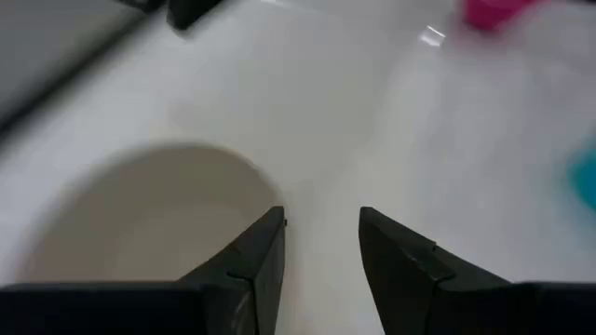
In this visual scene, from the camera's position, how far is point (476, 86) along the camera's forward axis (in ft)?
1.294

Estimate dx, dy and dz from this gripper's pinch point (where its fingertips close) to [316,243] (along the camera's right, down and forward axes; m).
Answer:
(0.004, 0.045, 0.158)

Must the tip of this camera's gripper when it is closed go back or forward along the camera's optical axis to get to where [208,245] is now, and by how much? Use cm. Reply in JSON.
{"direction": "forward", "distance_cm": 14.8}

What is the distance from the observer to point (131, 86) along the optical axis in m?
0.357

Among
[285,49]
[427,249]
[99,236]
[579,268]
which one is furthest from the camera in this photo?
[285,49]

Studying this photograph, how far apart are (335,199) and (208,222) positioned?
0.120 metres

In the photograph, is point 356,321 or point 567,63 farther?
point 567,63

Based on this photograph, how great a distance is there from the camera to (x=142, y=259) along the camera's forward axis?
0.812 ft

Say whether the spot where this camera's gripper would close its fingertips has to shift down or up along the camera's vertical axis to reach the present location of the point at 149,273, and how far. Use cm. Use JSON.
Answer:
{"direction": "down", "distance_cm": 6.4}

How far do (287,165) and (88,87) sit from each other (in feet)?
0.845

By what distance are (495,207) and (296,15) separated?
1.233ft

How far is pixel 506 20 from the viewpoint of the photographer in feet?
1.425

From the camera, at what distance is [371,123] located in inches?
13.69

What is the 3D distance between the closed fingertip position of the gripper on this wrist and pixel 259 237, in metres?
0.037

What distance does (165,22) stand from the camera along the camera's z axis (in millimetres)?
427

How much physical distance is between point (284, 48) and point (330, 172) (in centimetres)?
20.5

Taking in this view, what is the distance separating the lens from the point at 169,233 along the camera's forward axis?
261 millimetres

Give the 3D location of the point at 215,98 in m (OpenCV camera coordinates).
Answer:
(-0.100, -0.086, 0.355)

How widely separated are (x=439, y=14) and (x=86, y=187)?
535mm

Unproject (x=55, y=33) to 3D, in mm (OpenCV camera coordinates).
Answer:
(-328, -183, 399)

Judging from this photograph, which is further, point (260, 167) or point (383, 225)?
point (260, 167)

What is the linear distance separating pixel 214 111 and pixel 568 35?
1.821ft

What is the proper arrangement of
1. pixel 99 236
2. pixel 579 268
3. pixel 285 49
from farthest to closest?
pixel 285 49
pixel 579 268
pixel 99 236

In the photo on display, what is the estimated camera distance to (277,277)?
8.5 centimetres

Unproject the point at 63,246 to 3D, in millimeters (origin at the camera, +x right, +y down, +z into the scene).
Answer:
(-171, 55, 216)

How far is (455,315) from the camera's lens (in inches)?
2.08

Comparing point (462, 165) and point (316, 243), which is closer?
point (316, 243)
